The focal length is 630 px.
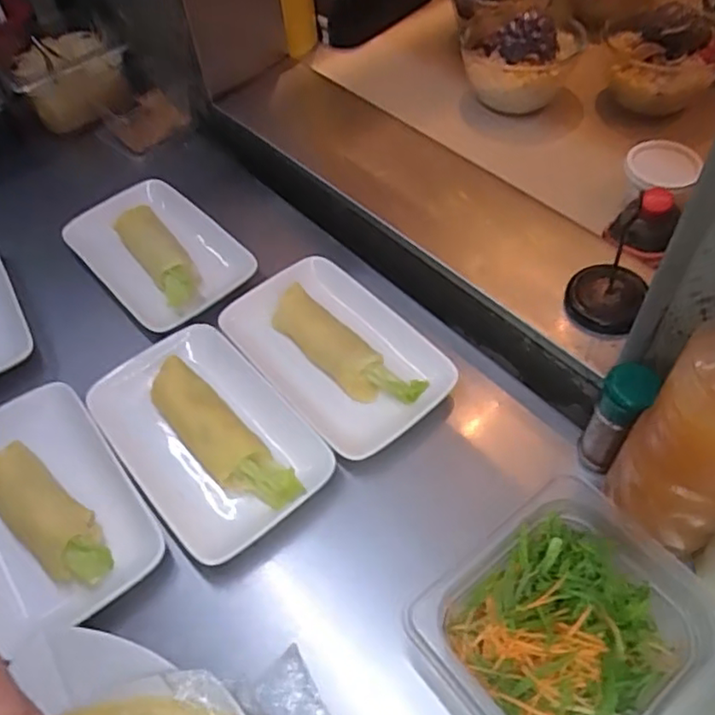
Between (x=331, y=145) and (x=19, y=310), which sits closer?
(x=19, y=310)

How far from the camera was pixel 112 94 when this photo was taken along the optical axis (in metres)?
0.860

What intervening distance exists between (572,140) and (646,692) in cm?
57.3

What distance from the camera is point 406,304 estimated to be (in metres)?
0.660

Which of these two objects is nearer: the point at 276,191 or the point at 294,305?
the point at 294,305

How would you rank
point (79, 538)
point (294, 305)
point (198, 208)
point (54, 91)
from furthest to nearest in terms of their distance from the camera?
point (54, 91)
point (198, 208)
point (294, 305)
point (79, 538)

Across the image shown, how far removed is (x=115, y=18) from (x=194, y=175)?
26.7 centimetres

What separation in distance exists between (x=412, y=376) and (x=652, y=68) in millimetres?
457

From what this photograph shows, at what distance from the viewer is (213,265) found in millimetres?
717

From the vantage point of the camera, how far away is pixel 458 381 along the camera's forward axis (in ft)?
1.928

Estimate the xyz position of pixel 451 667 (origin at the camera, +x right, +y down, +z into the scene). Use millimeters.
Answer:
(62, 203, 415)

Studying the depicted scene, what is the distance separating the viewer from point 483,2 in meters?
0.792

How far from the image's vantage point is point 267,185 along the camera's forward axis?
2.582 ft

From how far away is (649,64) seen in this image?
2.326ft

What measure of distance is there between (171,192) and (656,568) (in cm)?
63.2

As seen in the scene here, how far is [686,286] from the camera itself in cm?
40.2

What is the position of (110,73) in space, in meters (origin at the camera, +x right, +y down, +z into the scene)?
(-0.336, -0.386, 0.861)

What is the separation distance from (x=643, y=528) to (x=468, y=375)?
20.1 cm

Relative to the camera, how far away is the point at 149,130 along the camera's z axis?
90.3 cm

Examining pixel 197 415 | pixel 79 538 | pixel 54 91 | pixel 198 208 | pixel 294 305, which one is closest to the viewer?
pixel 79 538

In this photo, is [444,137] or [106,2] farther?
[106,2]

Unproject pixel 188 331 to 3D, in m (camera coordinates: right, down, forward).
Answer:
(-0.166, -0.026, 0.624)

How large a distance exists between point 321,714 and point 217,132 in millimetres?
675
